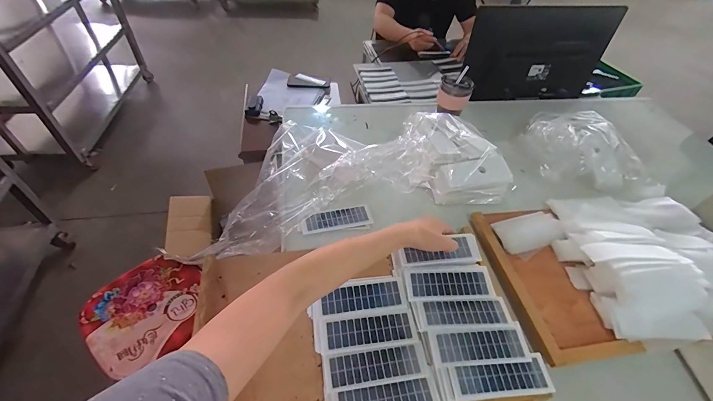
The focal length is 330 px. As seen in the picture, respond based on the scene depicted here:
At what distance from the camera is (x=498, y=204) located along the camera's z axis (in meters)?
0.723

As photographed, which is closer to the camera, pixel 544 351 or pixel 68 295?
pixel 544 351

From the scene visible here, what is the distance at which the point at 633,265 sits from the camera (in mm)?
532

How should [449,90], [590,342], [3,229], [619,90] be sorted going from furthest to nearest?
1. [619,90]
2. [3,229]
3. [449,90]
4. [590,342]

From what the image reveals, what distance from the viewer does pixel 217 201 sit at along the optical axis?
1064 millimetres

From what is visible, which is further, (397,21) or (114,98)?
(114,98)

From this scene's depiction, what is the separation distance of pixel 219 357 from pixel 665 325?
65.0cm

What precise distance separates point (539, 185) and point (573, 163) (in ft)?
0.319

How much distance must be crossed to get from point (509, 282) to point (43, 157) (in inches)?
81.15

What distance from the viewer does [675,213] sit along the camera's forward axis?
71.4 cm

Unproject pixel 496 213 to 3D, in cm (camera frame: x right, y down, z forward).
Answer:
(30.0, 2.7, 70.4)

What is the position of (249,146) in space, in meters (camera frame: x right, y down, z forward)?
(-0.384, -0.194, 1.168)

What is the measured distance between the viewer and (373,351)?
47.6 centimetres

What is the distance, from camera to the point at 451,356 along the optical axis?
472 millimetres

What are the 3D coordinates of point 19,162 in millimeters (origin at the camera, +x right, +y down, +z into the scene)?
(-1592, -180, 1541)

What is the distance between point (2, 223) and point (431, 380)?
1.712 meters

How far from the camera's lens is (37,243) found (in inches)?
54.07

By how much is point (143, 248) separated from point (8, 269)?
492 mm

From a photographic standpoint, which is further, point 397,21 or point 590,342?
point 397,21

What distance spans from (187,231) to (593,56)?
1384mm

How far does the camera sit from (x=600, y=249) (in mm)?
563

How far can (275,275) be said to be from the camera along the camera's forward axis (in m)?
0.386

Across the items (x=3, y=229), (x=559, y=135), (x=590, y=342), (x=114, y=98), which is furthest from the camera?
(x=114, y=98)
